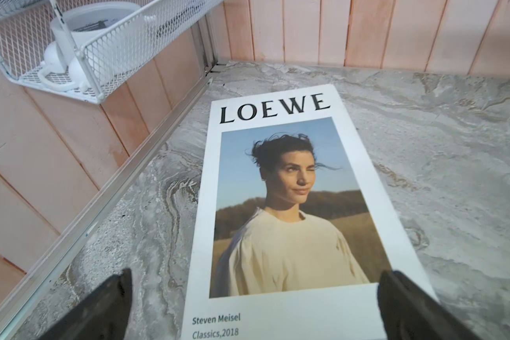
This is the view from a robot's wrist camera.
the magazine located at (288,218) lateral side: Right
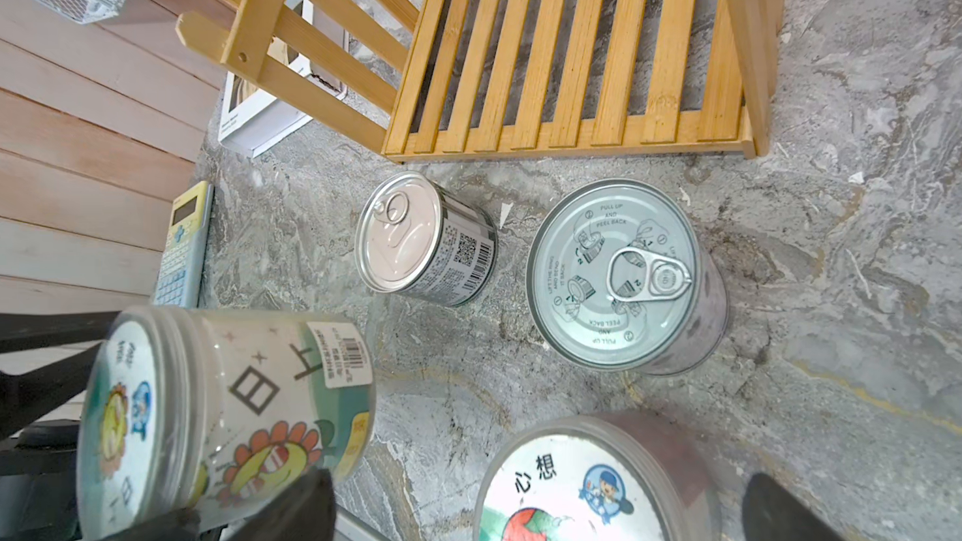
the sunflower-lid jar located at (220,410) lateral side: Left
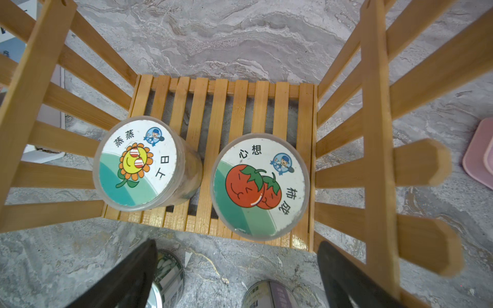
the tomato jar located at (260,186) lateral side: Right
